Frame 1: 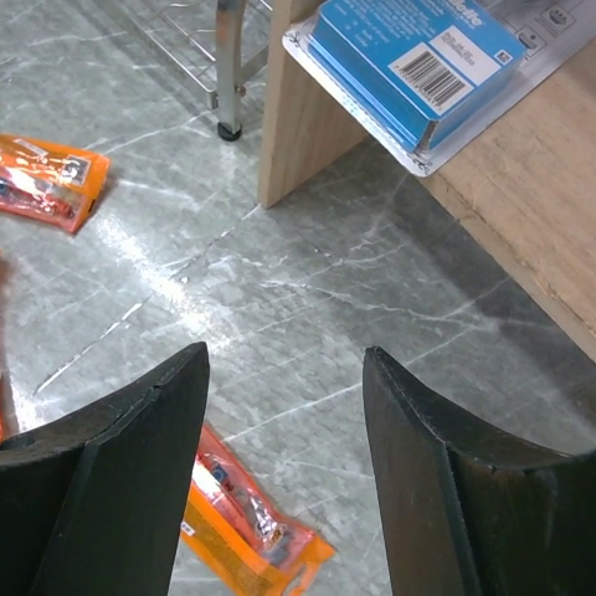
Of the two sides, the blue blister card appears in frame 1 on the right.
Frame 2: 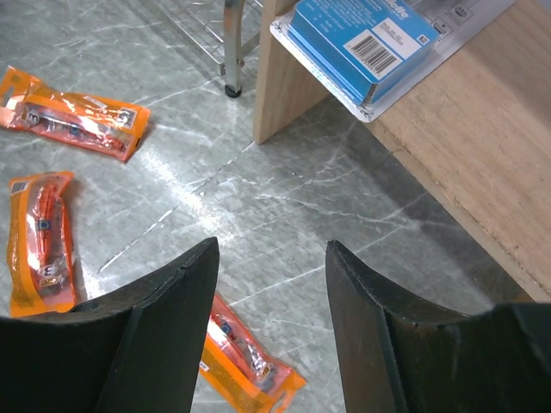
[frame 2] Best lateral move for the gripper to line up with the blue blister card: right.
